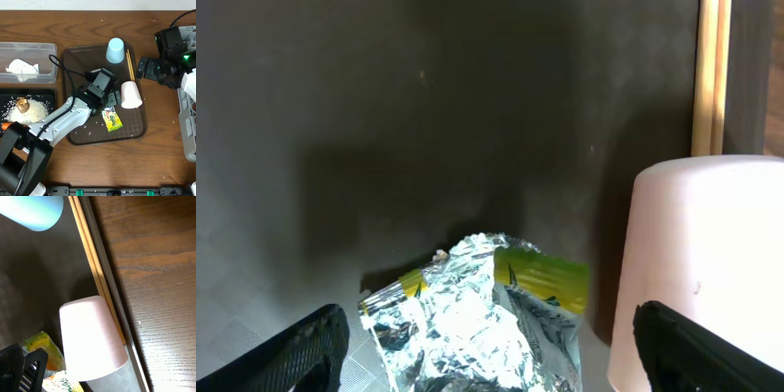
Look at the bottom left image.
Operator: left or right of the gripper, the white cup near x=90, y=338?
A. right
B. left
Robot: B
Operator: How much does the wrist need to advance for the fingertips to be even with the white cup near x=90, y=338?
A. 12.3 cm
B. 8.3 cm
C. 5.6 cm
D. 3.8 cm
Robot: B
